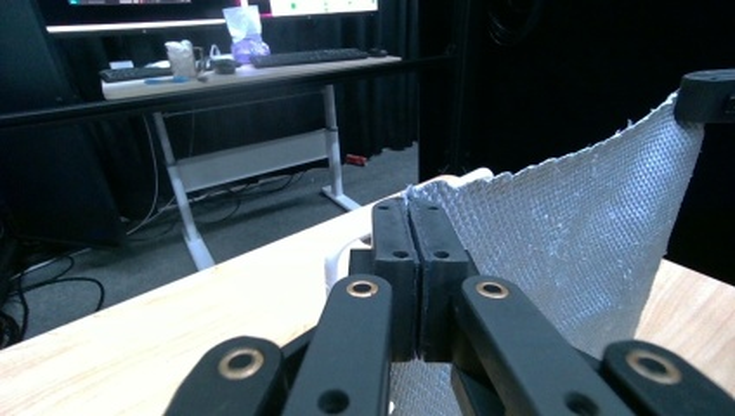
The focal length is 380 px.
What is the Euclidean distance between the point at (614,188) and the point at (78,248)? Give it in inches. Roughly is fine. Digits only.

81

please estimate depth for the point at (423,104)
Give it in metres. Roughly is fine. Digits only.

1.50

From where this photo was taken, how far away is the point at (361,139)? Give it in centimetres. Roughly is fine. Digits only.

248

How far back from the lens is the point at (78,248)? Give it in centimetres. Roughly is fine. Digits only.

167

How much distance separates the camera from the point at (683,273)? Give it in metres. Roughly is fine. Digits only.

0.47

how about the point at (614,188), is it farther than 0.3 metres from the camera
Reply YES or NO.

NO

